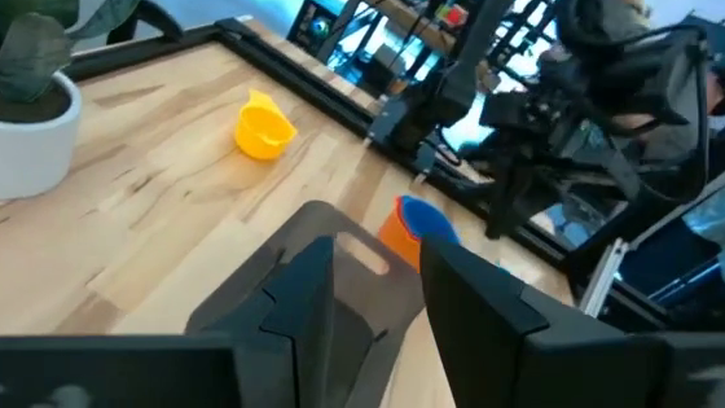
**Question:** How wide is the yellow cup at pixel (266,131), for grasping purposes?
Options: 10.8 cm | 6.9 cm | 4.4 cm
**Answer:** 6.9 cm

